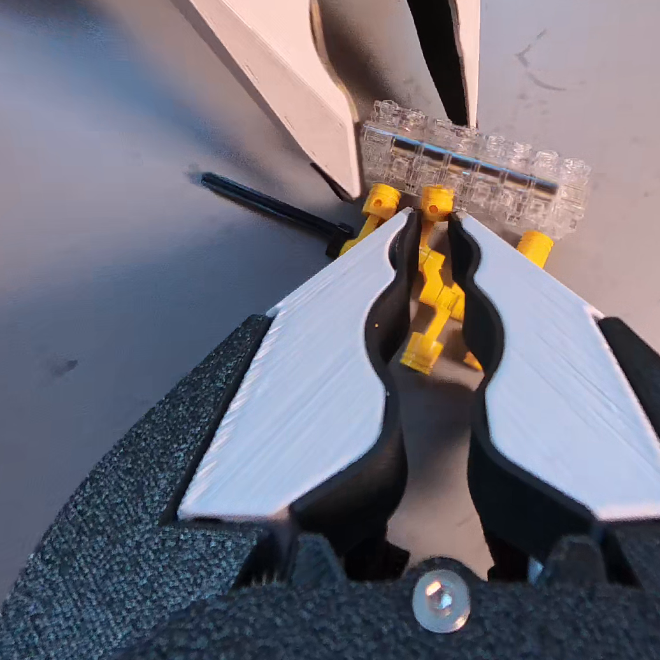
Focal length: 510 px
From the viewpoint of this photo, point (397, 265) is 112 millimetres away.
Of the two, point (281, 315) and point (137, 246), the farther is point (137, 246).
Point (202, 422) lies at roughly 83 millimetres from the camera.
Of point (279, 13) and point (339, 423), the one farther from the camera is point (279, 13).
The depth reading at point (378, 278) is 106 millimetres.
